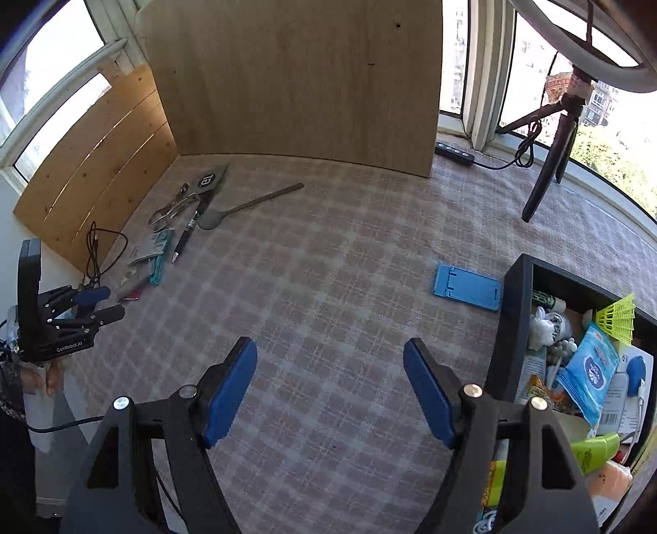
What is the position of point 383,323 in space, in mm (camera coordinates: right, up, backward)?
(55, -48, -252)

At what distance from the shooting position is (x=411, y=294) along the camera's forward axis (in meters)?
0.261

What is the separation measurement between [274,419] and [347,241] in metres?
0.219

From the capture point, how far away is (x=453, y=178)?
32.8 cm

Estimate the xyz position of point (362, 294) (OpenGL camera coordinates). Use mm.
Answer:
(35, -18, -270)

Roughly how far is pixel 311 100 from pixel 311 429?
39.6 cm

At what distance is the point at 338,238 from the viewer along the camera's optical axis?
308mm

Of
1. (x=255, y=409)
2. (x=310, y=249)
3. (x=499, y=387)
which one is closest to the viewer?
(x=499, y=387)

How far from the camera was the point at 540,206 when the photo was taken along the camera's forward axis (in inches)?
11.14

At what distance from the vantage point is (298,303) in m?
0.278

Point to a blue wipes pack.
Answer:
(591, 370)

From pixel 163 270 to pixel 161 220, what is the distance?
114 millimetres

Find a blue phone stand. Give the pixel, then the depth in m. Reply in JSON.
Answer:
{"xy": [468, 286], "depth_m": 0.248}

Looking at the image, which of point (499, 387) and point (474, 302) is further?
point (474, 302)

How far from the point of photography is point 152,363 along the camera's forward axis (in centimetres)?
27.1

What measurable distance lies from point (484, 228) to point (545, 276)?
4.46 inches

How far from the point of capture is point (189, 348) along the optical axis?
0.273 m

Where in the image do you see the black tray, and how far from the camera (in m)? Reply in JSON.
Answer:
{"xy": [503, 341], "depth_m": 0.196}

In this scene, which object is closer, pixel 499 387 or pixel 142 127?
pixel 499 387

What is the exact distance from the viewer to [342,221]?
1.050 feet

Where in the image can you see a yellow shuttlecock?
(616, 318)
